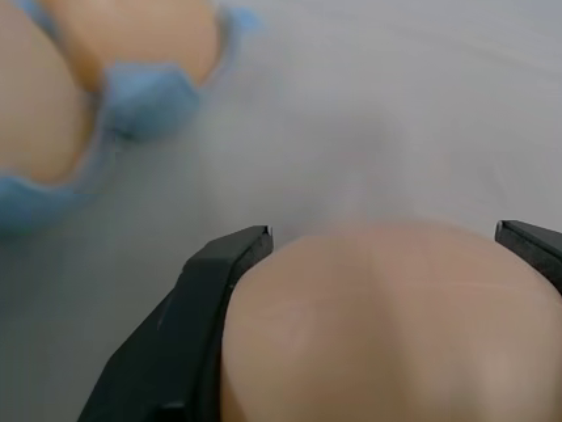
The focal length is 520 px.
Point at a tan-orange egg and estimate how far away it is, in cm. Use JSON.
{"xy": [129, 5], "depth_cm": 13.9}
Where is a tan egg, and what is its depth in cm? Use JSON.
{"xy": [402, 362], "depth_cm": 5.9}
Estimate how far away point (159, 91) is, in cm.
13.8
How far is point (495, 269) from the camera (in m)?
0.069
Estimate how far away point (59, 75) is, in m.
0.124
